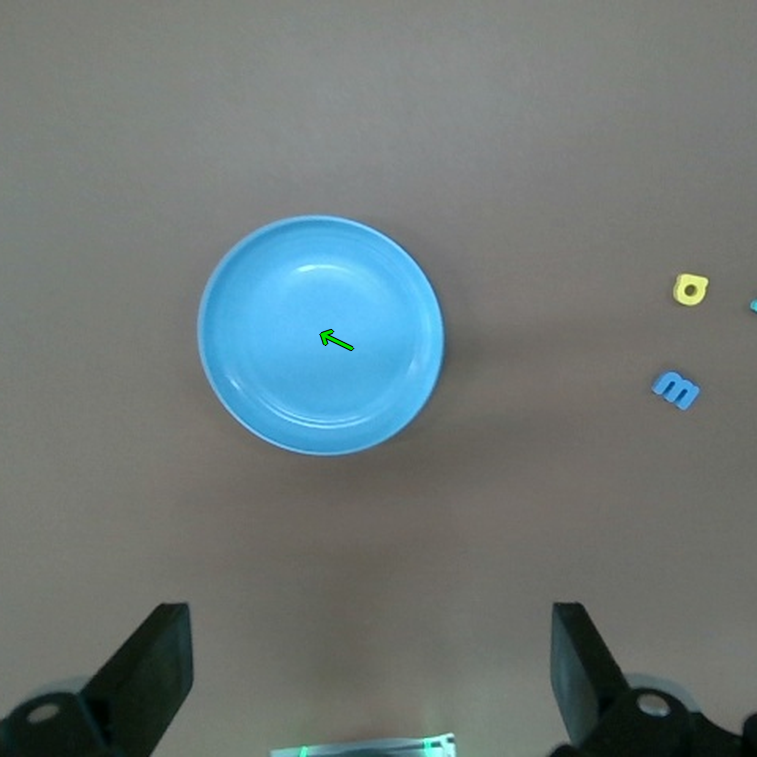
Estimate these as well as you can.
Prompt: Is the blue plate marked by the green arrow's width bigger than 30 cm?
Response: no

